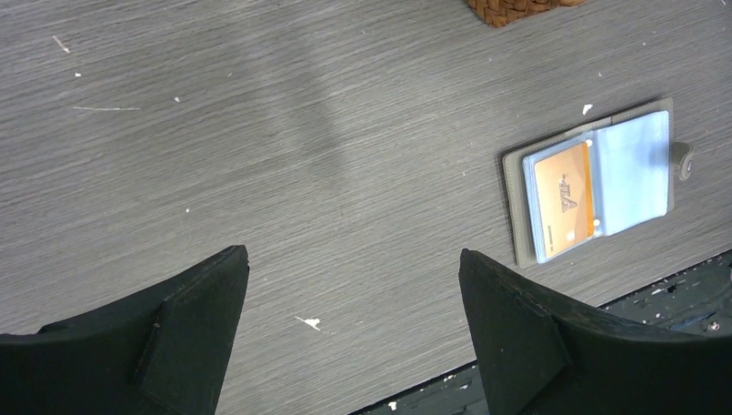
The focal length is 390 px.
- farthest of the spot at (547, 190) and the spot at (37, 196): spot at (547, 190)
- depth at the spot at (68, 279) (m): 0.259
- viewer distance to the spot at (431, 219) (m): 0.313
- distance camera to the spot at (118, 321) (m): 0.075
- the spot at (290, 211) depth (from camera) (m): 0.284
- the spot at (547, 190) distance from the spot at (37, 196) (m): 0.360
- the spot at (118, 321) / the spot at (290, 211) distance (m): 0.210
